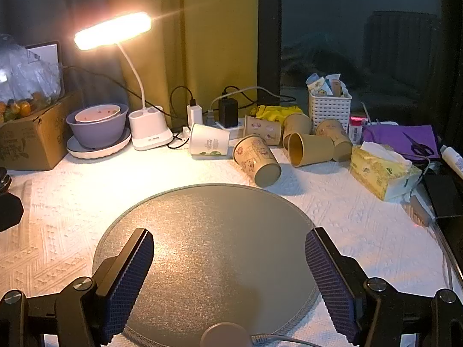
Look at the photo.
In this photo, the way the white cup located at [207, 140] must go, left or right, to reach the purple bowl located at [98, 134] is left.
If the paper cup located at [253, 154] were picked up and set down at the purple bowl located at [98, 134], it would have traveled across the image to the left.
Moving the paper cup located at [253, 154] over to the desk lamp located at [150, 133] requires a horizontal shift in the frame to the left.
